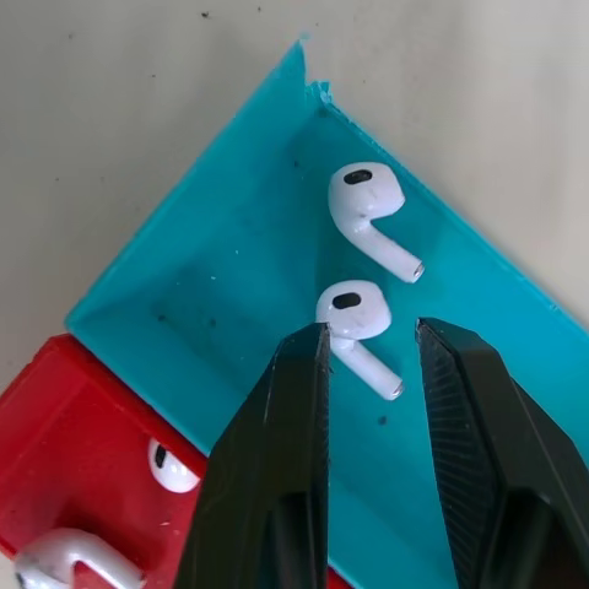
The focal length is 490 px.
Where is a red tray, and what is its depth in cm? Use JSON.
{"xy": [54, 457], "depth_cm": 12.9}
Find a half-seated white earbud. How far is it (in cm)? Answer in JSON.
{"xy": [355, 309], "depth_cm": 11.6}
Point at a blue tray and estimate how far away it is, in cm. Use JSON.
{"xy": [226, 270], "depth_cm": 12.9}
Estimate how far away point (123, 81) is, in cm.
13.2
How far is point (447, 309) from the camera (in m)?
0.128
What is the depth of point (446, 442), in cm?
7.9
